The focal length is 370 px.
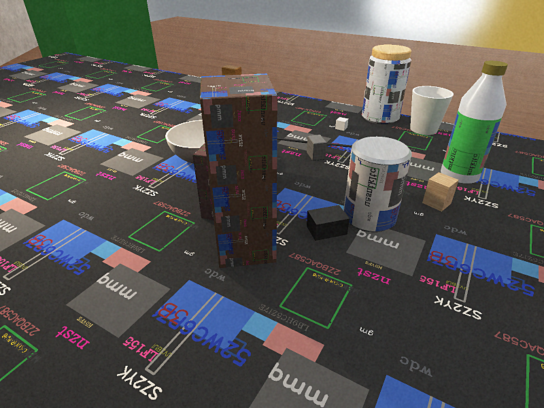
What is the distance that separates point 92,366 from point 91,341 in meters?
0.03

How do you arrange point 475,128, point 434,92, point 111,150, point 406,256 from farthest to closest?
point 434,92
point 111,150
point 475,128
point 406,256

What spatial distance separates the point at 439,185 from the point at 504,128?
2252mm

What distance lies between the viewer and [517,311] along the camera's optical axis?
15.58 inches

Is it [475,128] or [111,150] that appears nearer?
[475,128]

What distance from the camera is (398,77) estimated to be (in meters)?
0.75

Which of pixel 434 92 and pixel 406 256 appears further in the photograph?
pixel 434 92

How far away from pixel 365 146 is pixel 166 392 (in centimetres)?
34.9

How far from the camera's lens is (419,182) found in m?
0.61

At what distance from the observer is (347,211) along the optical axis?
0.51 m

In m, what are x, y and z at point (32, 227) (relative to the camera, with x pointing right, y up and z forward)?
(-0.330, -0.032, 0.516)

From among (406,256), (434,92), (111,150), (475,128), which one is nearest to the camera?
(406,256)

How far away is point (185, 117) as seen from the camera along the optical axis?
84.2 cm

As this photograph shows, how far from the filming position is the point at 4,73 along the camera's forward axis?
1.14m

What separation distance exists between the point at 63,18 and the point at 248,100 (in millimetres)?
1774

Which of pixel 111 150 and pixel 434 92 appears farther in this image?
pixel 434 92

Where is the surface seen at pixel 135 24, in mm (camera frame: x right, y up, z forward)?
(-717, 942, 1966)

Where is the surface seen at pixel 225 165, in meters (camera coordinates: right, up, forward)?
(-0.046, 0.038, 0.372)

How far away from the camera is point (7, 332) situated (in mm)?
376

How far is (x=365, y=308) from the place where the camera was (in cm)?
40.0

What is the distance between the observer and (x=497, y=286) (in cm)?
42.5

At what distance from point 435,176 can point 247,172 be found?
311mm

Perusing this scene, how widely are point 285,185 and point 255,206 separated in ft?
0.68
